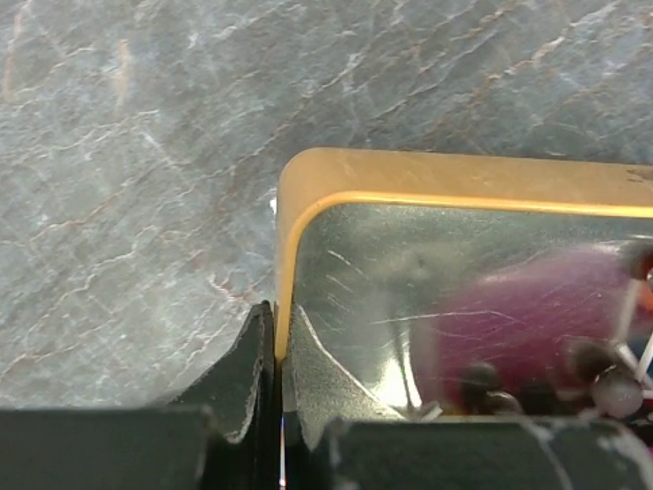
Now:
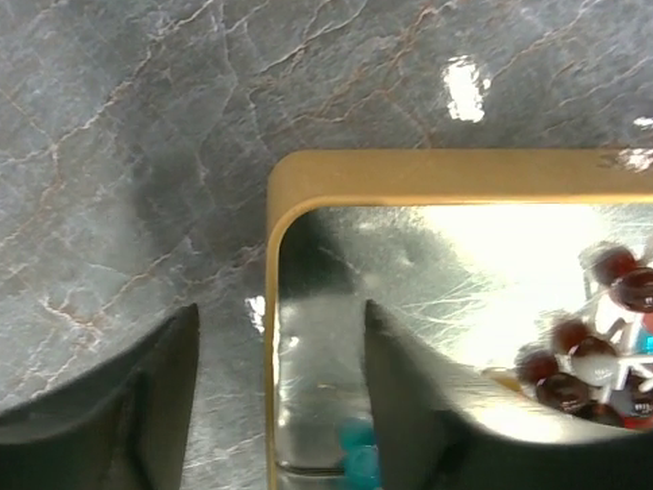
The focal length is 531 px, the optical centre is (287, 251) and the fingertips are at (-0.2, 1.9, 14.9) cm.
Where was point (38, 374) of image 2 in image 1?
[198, 336]
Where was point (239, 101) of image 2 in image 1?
[360, 137]
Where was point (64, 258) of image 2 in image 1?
[229, 246]
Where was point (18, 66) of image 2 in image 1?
[216, 115]
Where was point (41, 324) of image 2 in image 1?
[206, 296]
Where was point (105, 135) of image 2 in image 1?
[267, 160]
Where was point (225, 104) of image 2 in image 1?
[350, 139]
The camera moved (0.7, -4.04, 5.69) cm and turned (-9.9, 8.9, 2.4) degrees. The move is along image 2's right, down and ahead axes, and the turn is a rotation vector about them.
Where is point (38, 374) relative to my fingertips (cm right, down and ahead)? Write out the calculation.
Same point in image 1: (198, 336)
Lens distortion: small
Without the rotation = (198, 336) rotated by (9.9, -8.9, -2.4) degrees = (114, 250)
Parallax in y = 250 − 374 = -124 px
Pixels from centre = 250 − 251 = -1 px
Depth = (focal length × move down − pixels from centre × move ahead) ÷ parallax = (531 × (-4.04) − (-1) × 5.69) ÷ (-124) = (-2145.24 − (-5.69)) ÷ (-124) = -2139.55 ÷ (-124) = 17.3 cm
Right of the camera = (x − centre x) × depth ÷ focal length = (38 − 287) × 17.3 ÷ 531 = -8.1 cm
Down from the camera = (y − centre y) × depth ÷ focal length = (374 − 251) × 17.3 ÷ 531 = 4.0 cm
Offset = (right, down, depth) − fingertips = (-8.1, 4.0, 17.3) − (-0.2, 1.9, 14.9) = (-7.9, 2.1, 2.4) cm
Would the fingertips close on that exact spot? no
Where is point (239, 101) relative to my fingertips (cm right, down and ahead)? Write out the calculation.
Same point in image 1: (360, 137)
Lens distortion: small
Without the rotation = (360, 137) rotated by (9.9, -8.9, -2.4) degrees = (272, 36)
Parallax in y = 36 − 101 = -65 px
Pixels from centre = 36 − 251 = -215 px
Depth = (focal length × move down − pixels from centre × move ahead) ÷ parallax = (531 × (-4.04) − (-215) × 5.69) ÷ (-65) = (-2145.24 − (-1223.35)) ÷ (-65) = -921.89 ÷ (-65) = 14.2 cm
Right of the camera = (x − centre x) × depth ÷ focal length = (239 − 287) × 14.2 ÷ 531 = -1.3 cm
Down from the camera = (y − centre y) × depth ÷ focal length = (101 − 251) × 14.2 ÷ 531 = -4.0 cm
Offset = (right, down, depth) − fingertips = (-1.3, -4.0, 14.2) − (-0.2, 1.9, 14.9) = (-1.1, -5.9, -0.7) cm
Would the fingertips close on that exact spot? no
